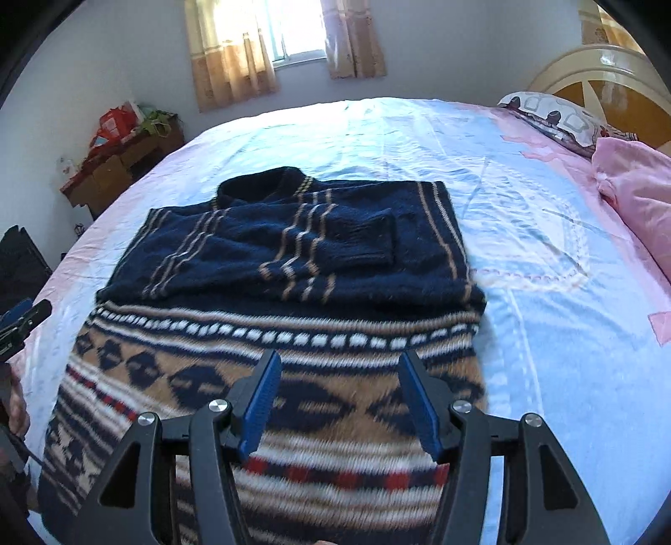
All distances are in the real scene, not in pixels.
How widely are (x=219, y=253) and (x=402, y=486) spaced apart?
9.74 inches

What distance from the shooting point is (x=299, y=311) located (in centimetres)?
19.0

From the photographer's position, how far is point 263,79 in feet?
4.453

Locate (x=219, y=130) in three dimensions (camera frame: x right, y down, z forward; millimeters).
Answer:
(-523, -688, 886)

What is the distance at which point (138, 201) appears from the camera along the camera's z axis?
18.72 inches

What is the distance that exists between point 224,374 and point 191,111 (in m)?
2.391

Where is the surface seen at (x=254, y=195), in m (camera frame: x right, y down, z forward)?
(-0.112, -0.121, 0.315)

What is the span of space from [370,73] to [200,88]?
4.361ft

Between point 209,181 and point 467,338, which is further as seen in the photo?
point 209,181

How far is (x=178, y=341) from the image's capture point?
0.588 ft

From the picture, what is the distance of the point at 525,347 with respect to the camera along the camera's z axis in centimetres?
14.3

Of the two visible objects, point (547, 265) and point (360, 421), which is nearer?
point (360, 421)

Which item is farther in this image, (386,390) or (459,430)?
(386,390)

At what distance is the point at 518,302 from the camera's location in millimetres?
172

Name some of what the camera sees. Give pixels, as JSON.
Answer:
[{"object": "pink blanket", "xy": [633, 184]}, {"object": "headboard", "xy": [604, 79]}]

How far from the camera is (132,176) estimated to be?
1328mm

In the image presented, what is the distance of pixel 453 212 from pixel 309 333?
0.608ft

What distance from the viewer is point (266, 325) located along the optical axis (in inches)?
7.27
